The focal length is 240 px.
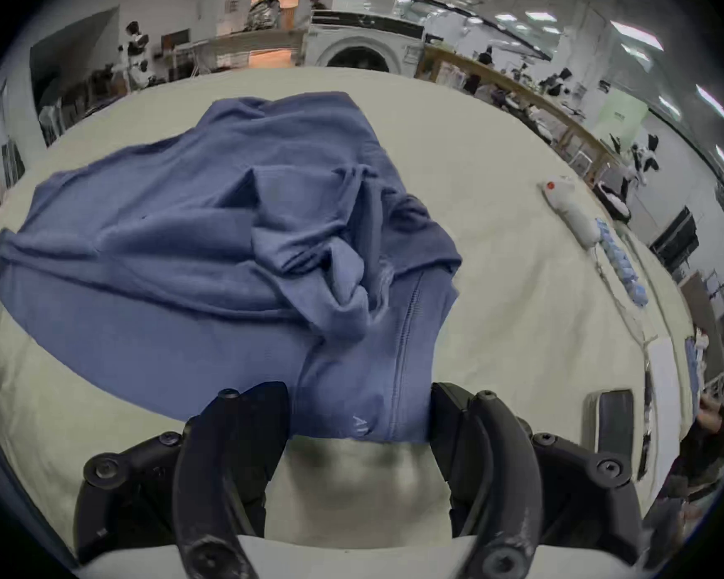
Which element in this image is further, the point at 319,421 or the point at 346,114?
the point at 346,114

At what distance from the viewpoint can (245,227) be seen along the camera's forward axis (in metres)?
0.137

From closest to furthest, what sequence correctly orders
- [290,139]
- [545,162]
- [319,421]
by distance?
[319,421]
[290,139]
[545,162]

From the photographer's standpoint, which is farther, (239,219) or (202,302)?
(239,219)

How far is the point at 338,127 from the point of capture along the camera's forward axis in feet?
0.619

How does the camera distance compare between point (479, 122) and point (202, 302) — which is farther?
point (479, 122)

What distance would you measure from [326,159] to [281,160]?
1.53 inches

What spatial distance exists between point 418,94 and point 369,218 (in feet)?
1.761

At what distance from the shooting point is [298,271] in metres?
0.126

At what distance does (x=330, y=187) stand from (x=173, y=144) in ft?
0.705

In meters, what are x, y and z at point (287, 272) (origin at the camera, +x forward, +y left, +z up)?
(0.125, 0.041, 0.009)

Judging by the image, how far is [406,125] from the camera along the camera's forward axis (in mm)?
282

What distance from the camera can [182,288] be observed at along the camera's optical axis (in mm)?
114

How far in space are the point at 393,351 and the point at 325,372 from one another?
3.4 centimetres

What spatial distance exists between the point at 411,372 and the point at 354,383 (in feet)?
0.085

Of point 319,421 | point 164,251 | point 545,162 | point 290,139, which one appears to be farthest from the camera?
point 545,162

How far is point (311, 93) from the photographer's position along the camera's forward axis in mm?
193

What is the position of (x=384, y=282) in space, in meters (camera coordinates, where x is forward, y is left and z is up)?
(0.128, -0.012, 0.004)

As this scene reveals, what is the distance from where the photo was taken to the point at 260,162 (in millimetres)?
170

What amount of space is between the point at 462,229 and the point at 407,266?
79 millimetres

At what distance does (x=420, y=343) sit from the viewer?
4.52 inches

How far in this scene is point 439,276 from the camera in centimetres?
13.5

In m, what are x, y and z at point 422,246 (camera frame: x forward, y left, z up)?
(0.145, -0.039, 0.027)
